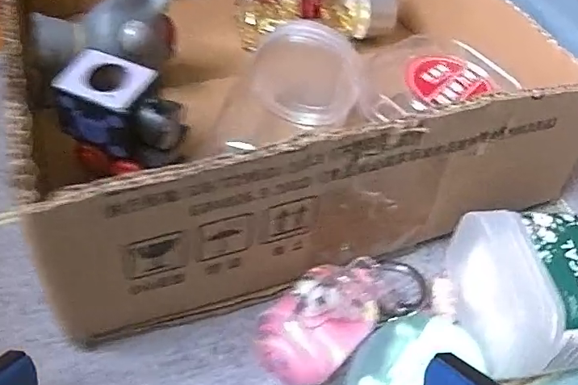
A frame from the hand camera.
With zero at the image's left edge, would a horizontal ruler reading at the grey toy animal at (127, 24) exceed one at the pink keychain toy?
A) no
B) yes
=> A) no
If the grey toy animal were moved to the other side of the pink keychain toy, which way would it travel in the picture, right or left?
A) right
B) left
=> A) right
Suppose the photo fades out column by column, beginning on the right. Is the cardboard box at (140, 250) gone before the middle of the picture?
A) yes
B) no
=> B) no
